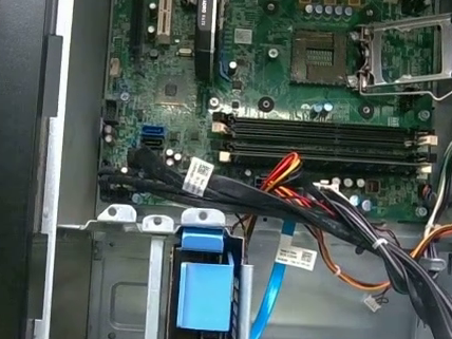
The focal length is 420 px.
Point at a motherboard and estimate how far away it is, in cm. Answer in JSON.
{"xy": [238, 57], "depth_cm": 31.4}
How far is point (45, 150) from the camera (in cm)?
15.8
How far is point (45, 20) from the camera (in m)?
0.156
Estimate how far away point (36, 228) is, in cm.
15.6
